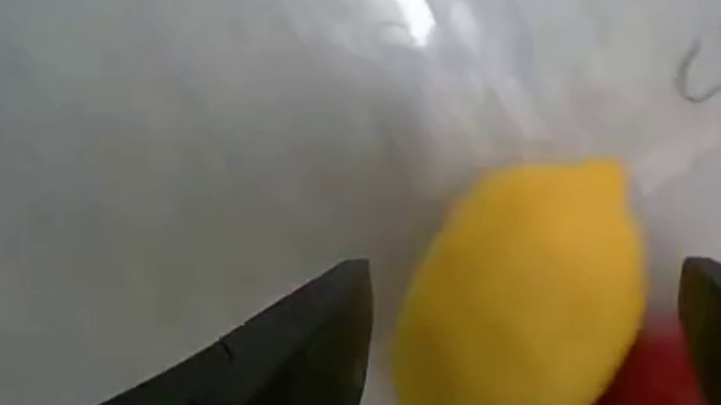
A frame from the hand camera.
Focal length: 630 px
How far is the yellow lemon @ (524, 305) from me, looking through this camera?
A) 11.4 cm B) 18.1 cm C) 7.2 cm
A) 11.4 cm
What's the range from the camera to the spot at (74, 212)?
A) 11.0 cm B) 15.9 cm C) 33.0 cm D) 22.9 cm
B) 15.9 cm
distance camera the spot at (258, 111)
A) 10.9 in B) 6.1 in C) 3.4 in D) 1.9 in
B) 6.1 in
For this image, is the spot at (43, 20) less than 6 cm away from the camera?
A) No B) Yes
A) No
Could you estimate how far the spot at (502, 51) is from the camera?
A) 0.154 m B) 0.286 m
A) 0.154 m
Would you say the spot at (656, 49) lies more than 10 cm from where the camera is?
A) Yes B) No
A) Yes
